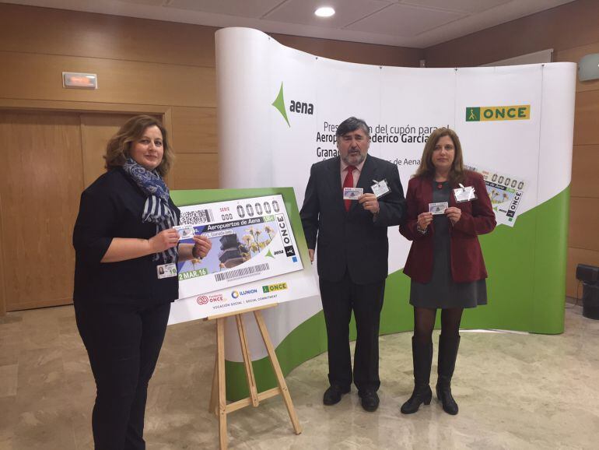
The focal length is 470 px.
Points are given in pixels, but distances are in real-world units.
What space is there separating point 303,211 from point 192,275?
0.86m

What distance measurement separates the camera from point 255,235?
2.40m

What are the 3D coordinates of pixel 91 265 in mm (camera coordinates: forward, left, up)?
(1669, 733, -144)

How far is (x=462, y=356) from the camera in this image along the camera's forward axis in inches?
138

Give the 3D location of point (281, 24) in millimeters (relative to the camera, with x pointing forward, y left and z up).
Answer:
(5375, 207, 2273)

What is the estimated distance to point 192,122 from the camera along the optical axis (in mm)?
5234

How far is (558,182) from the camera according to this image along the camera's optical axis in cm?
374

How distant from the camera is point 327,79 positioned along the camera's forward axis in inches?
132

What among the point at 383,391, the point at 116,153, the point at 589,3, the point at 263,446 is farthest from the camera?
the point at 589,3

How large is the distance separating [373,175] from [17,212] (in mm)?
3928

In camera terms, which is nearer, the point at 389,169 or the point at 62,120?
the point at 389,169

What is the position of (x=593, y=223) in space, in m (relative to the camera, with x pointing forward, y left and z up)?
(4.78, -2.96, 0.01)

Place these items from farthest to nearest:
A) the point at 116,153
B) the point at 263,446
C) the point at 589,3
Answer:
the point at 589,3, the point at 263,446, the point at 116,153

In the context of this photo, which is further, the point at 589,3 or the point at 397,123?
the point at 589,3

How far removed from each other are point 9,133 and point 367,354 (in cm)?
416

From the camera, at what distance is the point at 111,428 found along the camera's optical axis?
5.84 feet

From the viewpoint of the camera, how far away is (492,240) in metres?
3.88

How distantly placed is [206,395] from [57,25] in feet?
12.6

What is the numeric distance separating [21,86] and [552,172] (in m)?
4.82

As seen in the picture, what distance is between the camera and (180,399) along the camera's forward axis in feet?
9.66

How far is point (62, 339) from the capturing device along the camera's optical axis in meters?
4.06

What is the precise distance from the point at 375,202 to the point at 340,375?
110cm

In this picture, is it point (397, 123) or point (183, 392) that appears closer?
point (183, 392)
